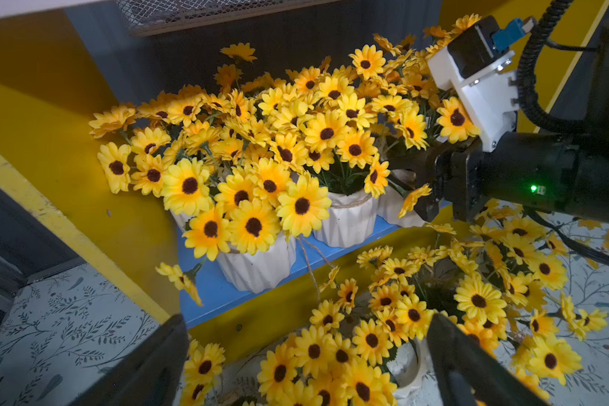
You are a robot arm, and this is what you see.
**Sweeping right in the camera image, does the gripper travel away from or toward the sunflower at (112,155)? Answer in JSON.**
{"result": "away from"}

**Trimming one side off the image so that the sunflower is cut out, which side goes, the right or left? Answer in JSON.**
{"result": "left"}

